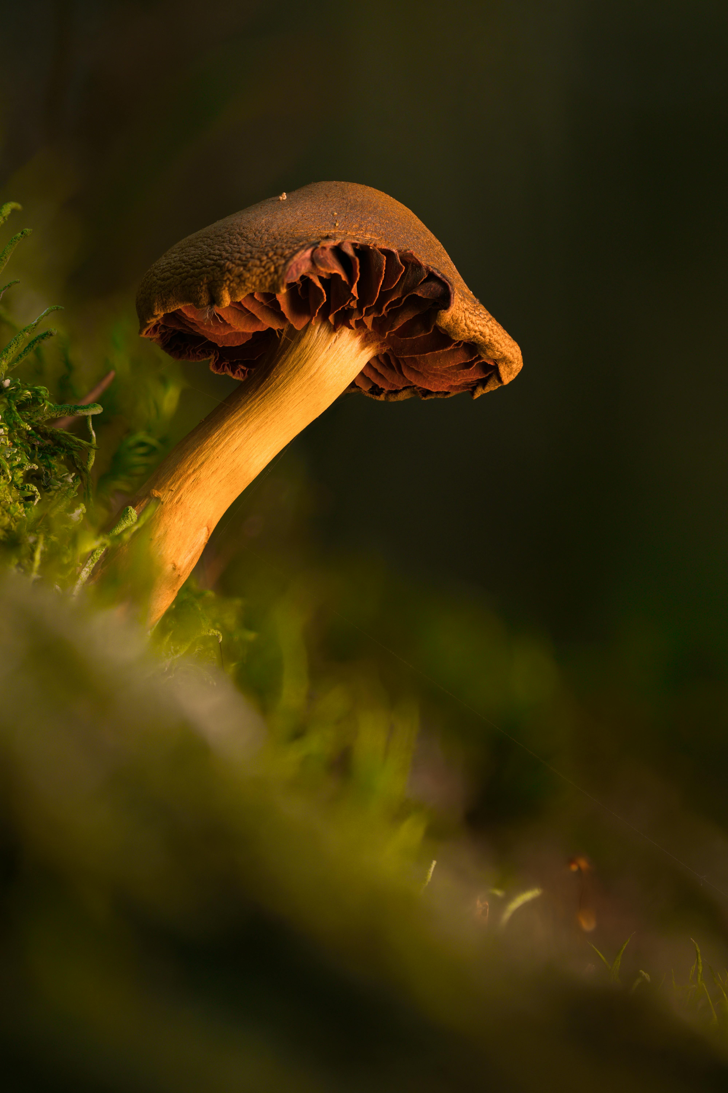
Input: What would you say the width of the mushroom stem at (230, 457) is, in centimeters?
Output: 0.8 cm.
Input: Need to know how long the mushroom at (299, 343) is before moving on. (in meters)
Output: 0.046 m.
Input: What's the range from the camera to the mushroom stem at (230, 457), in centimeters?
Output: 7.0 cm.
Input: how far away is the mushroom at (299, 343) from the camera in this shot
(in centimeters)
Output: 7.0 cm.
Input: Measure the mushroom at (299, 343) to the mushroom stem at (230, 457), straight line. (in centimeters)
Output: 1.4 cm.
